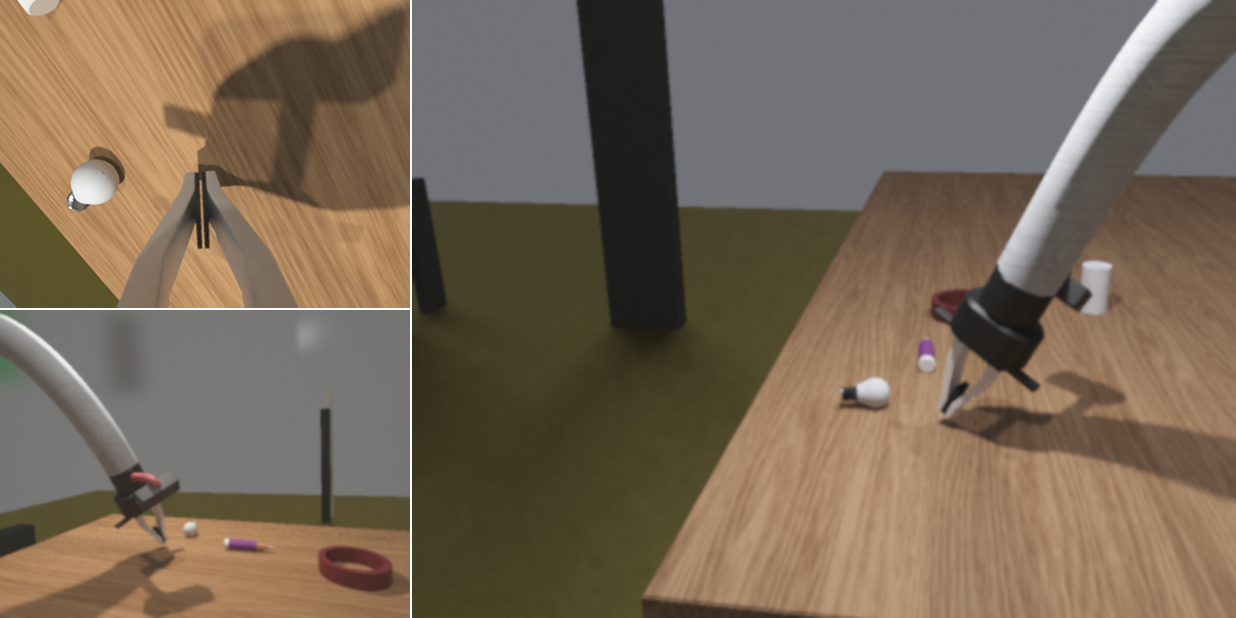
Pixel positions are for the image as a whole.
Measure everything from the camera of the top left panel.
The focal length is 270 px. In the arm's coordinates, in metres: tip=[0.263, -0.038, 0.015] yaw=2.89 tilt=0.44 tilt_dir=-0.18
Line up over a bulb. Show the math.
Bulb: at (92, 185)
Where the gripper would land: (210, 173)
Offset right in the image ≈ -0.070 m
Offset up in the image ≈ -0.009 m
Image right, in the arm's axes = (cos(yaw), sin(yaw)) = (cos(2.89), sin(2.89)) = (-0.969, 0.249)
Image up, in the arm's axes = (-sin(yaw), cos(yaw)) = (-0.249, -0.969)
Move = offset right * image right + offset up * image up = -0.070 * (-0.969, 0.249) + (-0.009) * (-0.249, -0.969) = (0.070, -0.009) m
Goal = tip + move = (0.263, -0.038) + (0.070, -0.009) = (0.333, -0.047) m
Length of the move = sqrt(0.070^2 + (-0.009)^2) = 0.071 m
Already lined up (within 0.02 m)? 0.071 >= 0.02, so no
